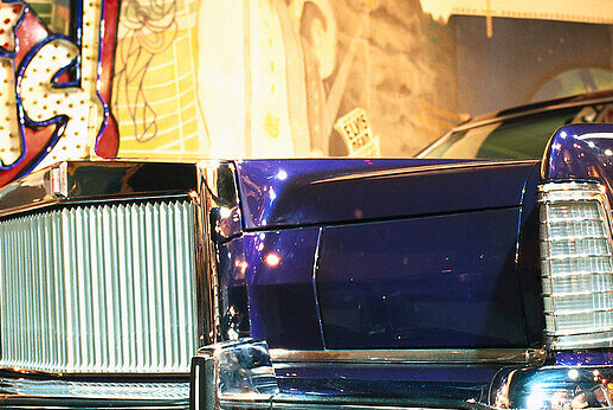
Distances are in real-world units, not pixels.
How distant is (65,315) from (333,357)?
601mm

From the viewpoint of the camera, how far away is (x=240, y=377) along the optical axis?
1.81 meters

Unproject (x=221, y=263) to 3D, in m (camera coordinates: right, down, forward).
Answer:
(-0.17, 0.12, 1.89)

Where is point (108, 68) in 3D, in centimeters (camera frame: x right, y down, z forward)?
(-109, -75, 531)

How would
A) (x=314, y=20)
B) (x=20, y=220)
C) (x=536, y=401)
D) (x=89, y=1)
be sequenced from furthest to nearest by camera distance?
(x=314, y=20) → (x=89, y=1) → (x=20, y=220) → (x=536, y=401)

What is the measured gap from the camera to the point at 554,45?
26.7 ft

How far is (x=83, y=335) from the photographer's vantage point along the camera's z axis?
2000mm

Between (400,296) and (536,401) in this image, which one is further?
(400,296)

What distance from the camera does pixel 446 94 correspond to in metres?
7.65

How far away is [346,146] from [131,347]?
4886 mm

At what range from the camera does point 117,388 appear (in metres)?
1.93

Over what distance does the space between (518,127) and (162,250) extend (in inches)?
67.0

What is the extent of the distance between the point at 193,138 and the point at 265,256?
377 cm

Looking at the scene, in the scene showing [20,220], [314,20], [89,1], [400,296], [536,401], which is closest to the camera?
[536,401]

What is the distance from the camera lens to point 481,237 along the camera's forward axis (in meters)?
1.68

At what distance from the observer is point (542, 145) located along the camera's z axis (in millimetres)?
3180

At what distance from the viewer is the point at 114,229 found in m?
1.96

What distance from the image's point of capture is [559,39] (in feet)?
26.8

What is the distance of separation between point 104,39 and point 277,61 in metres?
1.27

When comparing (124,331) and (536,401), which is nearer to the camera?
(536,401)

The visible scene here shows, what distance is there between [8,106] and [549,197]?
13.0 feet

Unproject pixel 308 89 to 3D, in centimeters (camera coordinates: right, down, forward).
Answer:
(1, -77, 643)

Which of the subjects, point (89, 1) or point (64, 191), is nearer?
point (64, 191)
